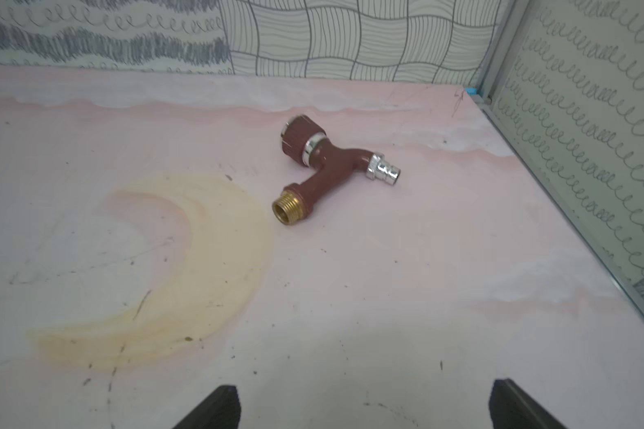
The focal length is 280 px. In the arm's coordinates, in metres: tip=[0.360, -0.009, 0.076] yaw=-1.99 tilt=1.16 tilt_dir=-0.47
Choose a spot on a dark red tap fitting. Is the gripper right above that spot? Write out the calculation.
Dark red tap fitting: at (325, 170)
Spot straight below the gripper: (347, 426)
Offset right in the picture ≈ -0.029 m
Offset up in the picture ≈ 0.169 m
Picture right, in the arm's axes = (cos(yaw), sin(yaw)) = (cos(-1.99), sin(-1.99)) = (-0.407, -0.913)
Picture up, in the arm's axes = (-sin(yaw), cos(yaw)) = (0.913, -0.407)
Move = offset right × picture right + offset up × picture up = -0.029 × (-0.407, -0.913) + 0.169 × (0.913, -0.407) = (0.166, -0.042) m
Target = tip + move = (0.360, -0.009) + (0.166, -0.042) = (0.526, -0.051) m
Length of the move = √(0.166² + (-0.042)²) = 0.171 m
Lined up (within 0.02 m)? 0.171 ≥ 0.02, so no
